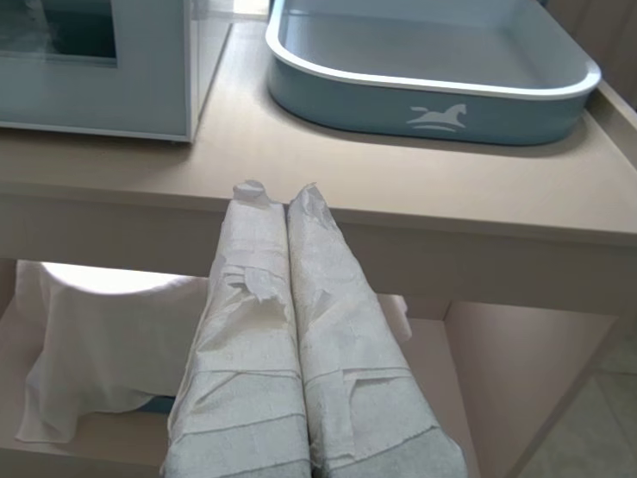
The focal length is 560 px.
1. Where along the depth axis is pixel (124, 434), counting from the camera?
80.2 cm
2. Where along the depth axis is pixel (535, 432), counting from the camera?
72.8 cm
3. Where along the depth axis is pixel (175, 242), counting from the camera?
49.9 cm
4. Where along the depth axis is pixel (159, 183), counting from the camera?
47.2 cm
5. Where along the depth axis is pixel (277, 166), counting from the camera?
51.4 cm
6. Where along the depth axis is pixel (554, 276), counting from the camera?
54.4 cm
